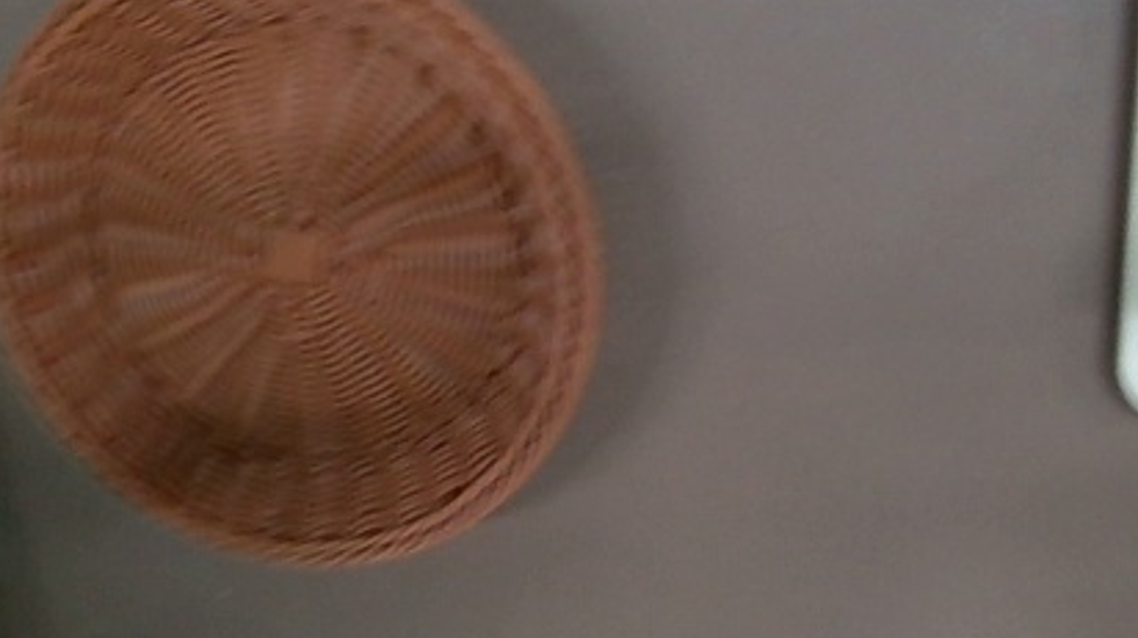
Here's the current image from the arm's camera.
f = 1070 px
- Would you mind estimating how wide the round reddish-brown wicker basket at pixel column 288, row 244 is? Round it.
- about 29 cm
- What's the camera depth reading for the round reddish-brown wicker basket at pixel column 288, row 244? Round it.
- about 52 cm
